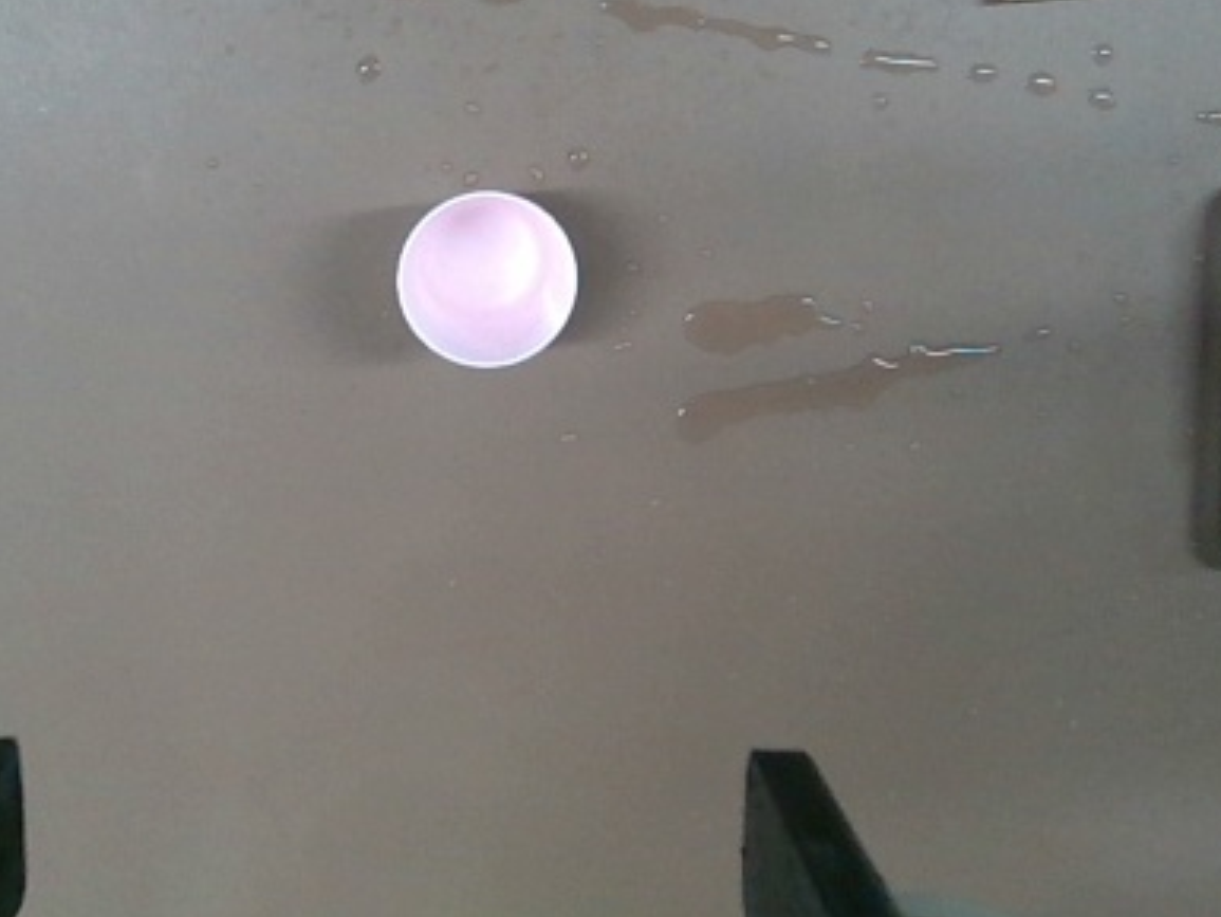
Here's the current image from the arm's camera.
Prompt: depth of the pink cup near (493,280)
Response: 58.5 cm

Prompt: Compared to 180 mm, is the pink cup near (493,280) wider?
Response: No

